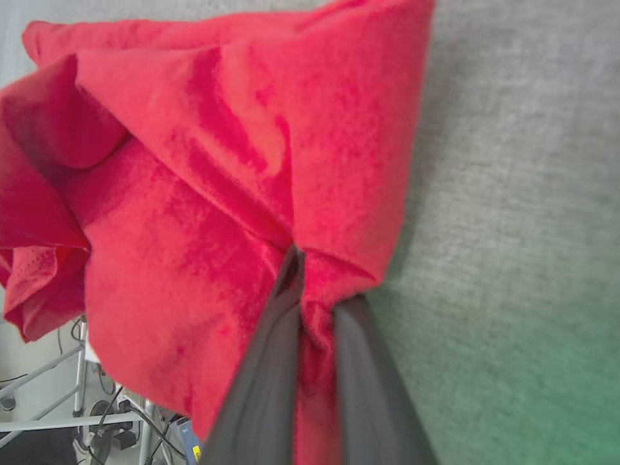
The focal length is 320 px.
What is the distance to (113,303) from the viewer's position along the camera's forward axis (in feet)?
0.41

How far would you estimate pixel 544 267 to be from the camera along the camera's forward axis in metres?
0.06

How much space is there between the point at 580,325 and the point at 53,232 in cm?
17.7

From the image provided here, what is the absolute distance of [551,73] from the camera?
0.06 metres

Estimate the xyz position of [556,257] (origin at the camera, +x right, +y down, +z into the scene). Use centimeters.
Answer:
(5.0, 0.5, 6.3)

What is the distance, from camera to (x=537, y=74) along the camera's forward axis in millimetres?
61

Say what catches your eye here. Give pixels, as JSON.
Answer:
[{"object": "garment", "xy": [191, 226]}]

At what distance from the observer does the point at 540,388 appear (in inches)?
2.68

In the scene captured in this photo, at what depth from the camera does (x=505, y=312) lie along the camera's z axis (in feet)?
0.23

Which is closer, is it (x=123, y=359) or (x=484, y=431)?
(x=484, y=431)

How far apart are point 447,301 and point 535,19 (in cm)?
6.3

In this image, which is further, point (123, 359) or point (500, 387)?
point (123, 359)

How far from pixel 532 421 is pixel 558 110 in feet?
0.23

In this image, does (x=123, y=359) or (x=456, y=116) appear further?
(x=123, y=359)

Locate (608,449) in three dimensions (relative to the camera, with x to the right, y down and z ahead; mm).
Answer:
(64, 47, 62)

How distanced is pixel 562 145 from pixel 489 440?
7.2 centimetres

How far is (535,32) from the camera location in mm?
60

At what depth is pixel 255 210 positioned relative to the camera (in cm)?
9.8
